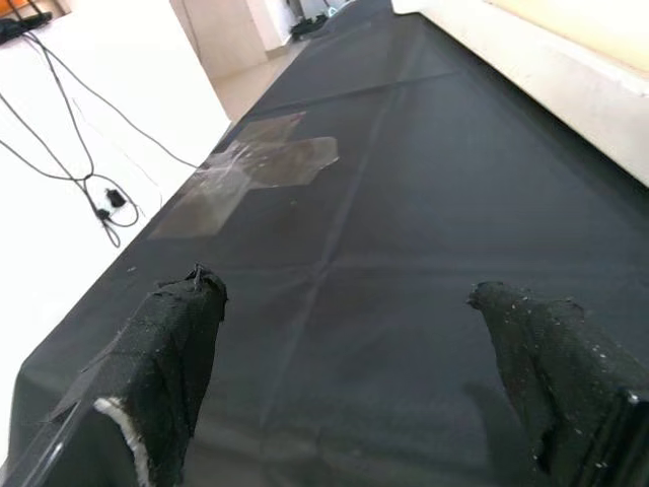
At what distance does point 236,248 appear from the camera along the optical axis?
11.82 inches

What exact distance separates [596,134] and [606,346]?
0.725 ft

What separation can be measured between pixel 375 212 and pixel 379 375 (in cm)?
12.2

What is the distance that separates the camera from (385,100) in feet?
1.344

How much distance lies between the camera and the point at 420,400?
0.164m

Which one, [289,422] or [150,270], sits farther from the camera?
[150,270]

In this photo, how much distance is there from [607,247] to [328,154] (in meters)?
0.231

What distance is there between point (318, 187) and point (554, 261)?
0.182m

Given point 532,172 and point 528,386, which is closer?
point 528,386

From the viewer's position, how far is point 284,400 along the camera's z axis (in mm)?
188

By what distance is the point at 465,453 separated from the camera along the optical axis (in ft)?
0.469

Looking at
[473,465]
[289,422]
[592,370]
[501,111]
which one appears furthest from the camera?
[501,111]

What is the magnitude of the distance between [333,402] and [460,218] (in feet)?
0.418

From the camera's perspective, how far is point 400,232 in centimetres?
24.8

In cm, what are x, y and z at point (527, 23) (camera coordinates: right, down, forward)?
(15.4, -17.2, 31.8)

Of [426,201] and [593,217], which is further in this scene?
[426,201]

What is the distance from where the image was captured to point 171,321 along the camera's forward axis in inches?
2.90

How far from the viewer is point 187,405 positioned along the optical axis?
77mm

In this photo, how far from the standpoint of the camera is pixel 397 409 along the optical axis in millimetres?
165

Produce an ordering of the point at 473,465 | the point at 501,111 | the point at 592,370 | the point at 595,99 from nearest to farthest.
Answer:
the point at 592,370 < the point at 473,465 < the point at 595,99 < the point at 501,111

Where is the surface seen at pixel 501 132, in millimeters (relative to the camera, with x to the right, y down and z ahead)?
(123, -80, 294)

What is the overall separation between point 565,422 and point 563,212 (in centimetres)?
17.2

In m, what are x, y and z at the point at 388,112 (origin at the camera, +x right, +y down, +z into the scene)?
(0.056, -0.125, 0.389)
